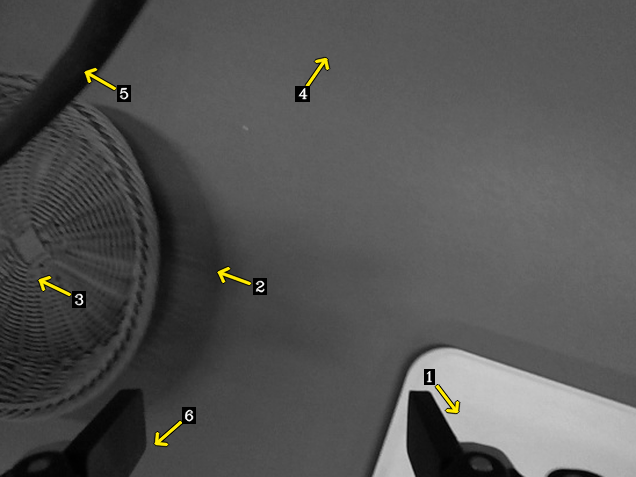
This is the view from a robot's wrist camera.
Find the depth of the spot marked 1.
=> Around 35.9 cm
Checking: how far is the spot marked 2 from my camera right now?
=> Around 39.1 cm
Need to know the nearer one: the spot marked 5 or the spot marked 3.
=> The spot marked 5
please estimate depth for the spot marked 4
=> Around 36.8 cm
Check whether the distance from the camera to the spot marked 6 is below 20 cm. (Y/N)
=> N
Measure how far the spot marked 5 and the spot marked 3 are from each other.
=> Around 32.0 cm
